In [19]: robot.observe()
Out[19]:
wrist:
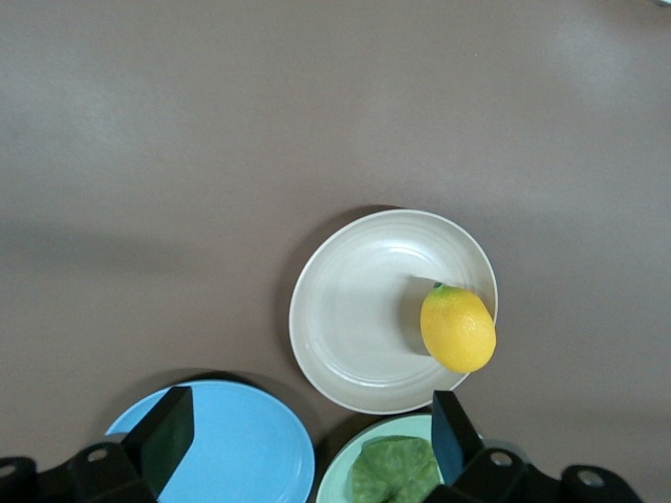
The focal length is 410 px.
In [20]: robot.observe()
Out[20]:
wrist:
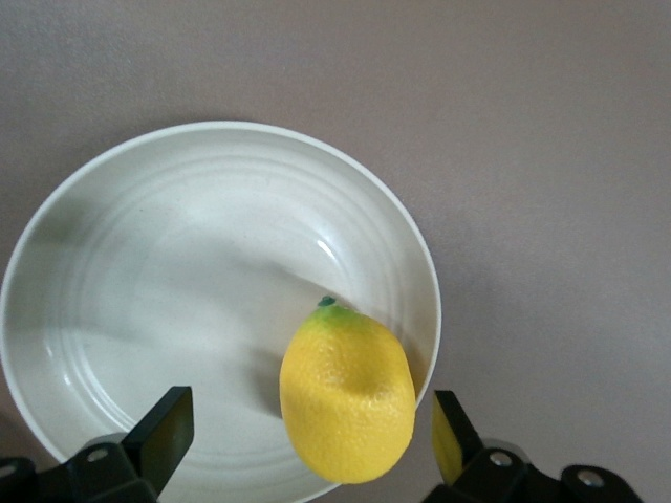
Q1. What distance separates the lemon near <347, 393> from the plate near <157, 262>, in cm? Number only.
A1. 10.5

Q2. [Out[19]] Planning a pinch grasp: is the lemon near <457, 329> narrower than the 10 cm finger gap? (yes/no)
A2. Yes.

